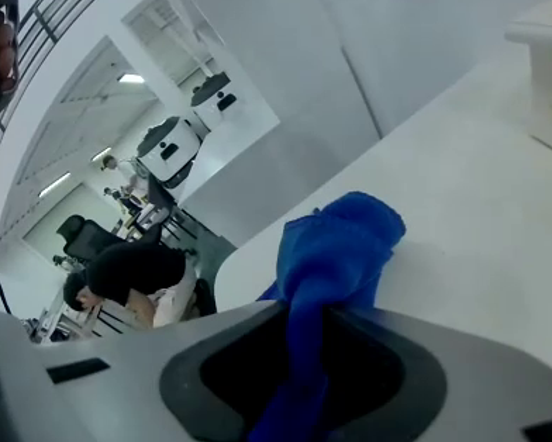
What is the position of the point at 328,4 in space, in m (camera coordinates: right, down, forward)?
(0.107, -0.501, 0.341)

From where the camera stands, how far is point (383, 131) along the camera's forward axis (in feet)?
1.84

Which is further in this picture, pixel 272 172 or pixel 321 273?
pixel 272 172

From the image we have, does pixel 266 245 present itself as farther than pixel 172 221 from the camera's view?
No

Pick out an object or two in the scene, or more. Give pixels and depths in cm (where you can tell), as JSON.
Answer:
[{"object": "white worktop", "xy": [527, 266]}, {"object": "blue cloth", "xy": [328, 266], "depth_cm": 9.8}]

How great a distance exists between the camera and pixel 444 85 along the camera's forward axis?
0.822 ft

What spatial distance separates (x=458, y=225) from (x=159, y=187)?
234.9 centimetres

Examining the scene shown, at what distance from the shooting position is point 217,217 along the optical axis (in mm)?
632

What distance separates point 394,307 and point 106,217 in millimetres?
4433

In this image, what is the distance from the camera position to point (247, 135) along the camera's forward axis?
63.6 cm

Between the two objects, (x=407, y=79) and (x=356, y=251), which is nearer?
(x=356, y=251)

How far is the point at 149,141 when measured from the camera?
5.593 feet

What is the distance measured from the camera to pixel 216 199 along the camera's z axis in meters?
0.60

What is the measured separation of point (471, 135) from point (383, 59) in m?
0.34

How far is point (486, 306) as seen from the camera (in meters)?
0.08

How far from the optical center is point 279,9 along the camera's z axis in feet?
1.18

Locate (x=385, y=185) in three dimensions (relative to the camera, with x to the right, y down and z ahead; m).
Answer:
(0.099, -0.032, 0.175)

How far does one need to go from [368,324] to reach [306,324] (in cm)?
3.1
